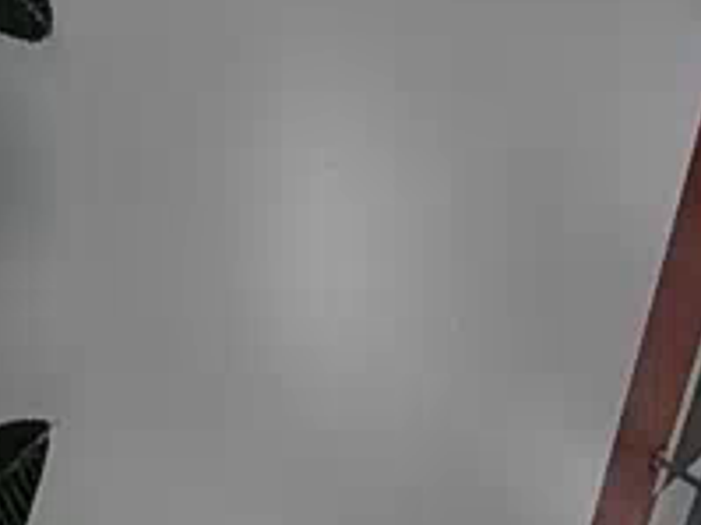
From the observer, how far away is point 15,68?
20.4 centimetres

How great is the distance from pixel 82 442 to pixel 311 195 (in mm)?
119

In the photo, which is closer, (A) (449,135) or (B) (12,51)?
(B) (12,51)

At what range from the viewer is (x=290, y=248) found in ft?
0.963

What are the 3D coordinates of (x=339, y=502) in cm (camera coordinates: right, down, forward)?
(-0.5, 11.8, 38.3)

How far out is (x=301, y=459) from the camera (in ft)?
1.143

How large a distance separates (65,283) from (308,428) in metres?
0.143

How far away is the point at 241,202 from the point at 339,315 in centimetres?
7.9

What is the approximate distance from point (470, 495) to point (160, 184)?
307 mm

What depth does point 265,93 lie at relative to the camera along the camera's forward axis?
0.844 ft

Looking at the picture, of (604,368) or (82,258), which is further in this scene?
(604,368)

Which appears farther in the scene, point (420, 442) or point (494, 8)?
point (420, 442)

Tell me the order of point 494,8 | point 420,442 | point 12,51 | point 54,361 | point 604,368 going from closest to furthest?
point 12,51 < point 54,361 < point 494,8 < point 420,442 < point 604,368

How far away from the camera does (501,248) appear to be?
0.383 metres

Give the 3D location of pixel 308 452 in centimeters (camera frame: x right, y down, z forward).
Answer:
(-1.9, 8.6, 35.1)

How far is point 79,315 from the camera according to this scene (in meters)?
0.246

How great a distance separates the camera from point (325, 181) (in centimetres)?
29.1

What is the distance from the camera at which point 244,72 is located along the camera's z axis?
249mm

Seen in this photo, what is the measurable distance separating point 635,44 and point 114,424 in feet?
1.002

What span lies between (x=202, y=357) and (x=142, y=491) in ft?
0.188

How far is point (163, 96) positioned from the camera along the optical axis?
9.23 inches

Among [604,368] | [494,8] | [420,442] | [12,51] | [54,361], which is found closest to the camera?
[12,51]

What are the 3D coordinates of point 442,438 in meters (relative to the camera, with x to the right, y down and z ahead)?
(0.050, 0.095, 0.419)
